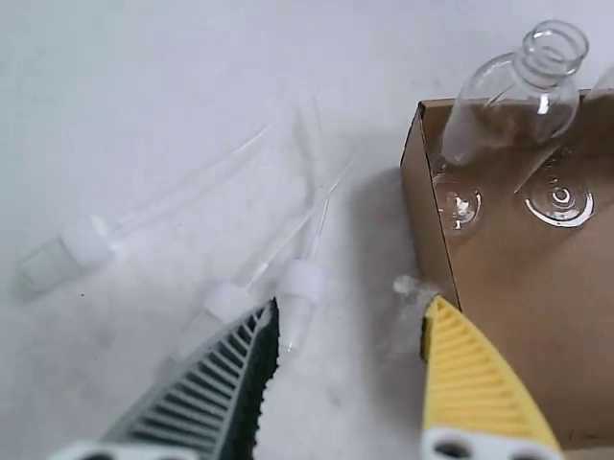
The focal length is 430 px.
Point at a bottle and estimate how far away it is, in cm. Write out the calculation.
Location: (516, 105)
Edge pixels: (463, 84), (532, 150)
Size in the image = √((532 − 463)² + (150 − 84)²) = 95 px
Real size ≈ 3.7 cm
Depth = focal length × real size / size in the image = 430 × 3.7 / 95 = 16.7 cm
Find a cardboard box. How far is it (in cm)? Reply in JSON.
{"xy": [531, 282], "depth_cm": 21.2}
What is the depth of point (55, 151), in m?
0.244
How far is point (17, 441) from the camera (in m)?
0.184
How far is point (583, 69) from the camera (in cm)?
27.2
